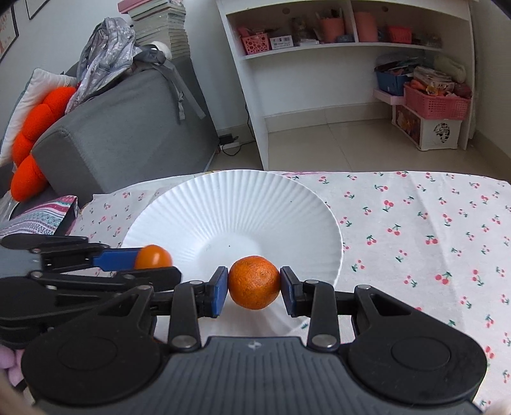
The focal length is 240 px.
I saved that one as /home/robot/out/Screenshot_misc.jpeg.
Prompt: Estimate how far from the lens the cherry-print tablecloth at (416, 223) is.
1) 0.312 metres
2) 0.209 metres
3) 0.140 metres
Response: 2

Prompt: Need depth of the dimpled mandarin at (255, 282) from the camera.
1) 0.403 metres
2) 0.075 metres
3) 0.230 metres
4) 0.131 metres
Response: 4

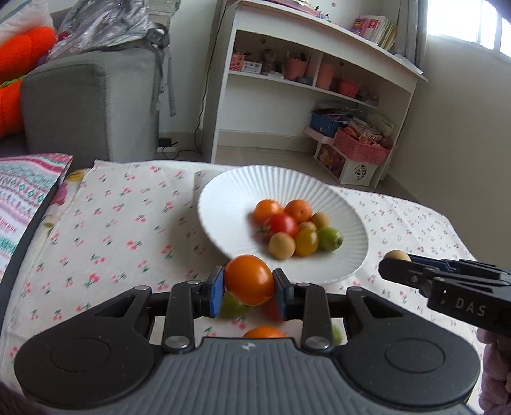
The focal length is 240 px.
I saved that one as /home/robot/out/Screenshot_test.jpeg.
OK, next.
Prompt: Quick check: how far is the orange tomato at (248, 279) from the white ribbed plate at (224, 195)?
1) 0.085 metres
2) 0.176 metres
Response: 2

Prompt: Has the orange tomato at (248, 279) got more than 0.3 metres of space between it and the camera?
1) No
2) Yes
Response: 1

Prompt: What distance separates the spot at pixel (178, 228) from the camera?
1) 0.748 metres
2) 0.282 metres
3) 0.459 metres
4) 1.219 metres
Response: 2

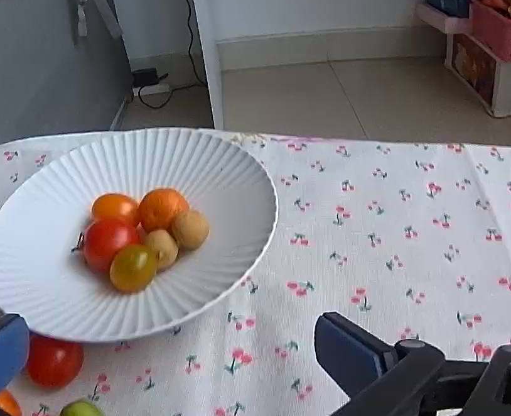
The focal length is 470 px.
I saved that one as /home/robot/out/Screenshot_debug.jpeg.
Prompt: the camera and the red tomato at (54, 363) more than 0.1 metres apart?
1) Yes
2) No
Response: 1

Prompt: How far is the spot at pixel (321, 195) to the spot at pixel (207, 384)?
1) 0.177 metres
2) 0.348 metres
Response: 1

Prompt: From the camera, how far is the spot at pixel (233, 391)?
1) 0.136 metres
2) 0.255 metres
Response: 2

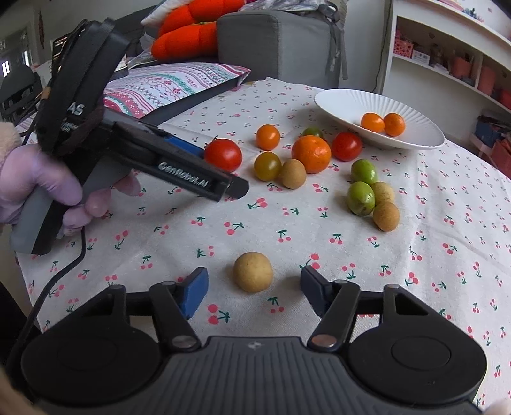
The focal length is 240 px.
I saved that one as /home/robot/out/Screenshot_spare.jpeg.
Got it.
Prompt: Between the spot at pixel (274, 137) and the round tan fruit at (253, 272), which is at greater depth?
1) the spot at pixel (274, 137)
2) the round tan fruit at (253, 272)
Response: 1

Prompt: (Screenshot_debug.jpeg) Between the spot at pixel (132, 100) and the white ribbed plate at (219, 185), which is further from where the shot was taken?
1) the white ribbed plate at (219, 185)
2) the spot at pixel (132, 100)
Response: 2

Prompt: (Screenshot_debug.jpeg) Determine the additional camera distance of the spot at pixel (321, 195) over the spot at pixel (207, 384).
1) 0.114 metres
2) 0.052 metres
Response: 1

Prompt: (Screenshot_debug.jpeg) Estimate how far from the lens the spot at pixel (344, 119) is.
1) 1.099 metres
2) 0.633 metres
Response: 1

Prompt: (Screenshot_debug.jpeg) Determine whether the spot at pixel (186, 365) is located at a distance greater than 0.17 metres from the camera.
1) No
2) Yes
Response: 2

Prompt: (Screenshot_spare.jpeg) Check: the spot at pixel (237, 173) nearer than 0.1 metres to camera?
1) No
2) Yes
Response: 1

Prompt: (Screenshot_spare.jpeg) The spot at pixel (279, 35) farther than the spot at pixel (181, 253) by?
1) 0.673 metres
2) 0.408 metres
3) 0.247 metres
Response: 3

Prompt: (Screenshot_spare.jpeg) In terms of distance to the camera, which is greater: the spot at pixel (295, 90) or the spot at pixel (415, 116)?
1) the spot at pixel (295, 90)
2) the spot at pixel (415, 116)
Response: 1

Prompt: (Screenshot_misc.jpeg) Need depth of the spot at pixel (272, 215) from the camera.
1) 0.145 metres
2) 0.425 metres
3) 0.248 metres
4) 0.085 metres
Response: 3

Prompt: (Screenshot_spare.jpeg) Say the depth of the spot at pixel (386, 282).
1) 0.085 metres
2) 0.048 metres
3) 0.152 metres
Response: 3

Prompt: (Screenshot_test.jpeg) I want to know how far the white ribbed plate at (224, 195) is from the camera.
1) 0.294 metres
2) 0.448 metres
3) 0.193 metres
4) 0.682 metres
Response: 1

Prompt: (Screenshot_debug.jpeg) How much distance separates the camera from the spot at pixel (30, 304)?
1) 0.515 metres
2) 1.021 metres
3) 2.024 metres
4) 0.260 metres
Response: 4

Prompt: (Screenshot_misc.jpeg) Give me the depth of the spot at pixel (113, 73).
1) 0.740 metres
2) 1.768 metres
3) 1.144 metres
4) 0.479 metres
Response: 4

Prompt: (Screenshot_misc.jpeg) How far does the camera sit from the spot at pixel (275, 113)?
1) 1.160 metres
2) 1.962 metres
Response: 1

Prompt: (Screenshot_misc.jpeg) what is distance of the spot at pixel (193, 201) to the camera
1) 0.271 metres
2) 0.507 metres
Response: 1

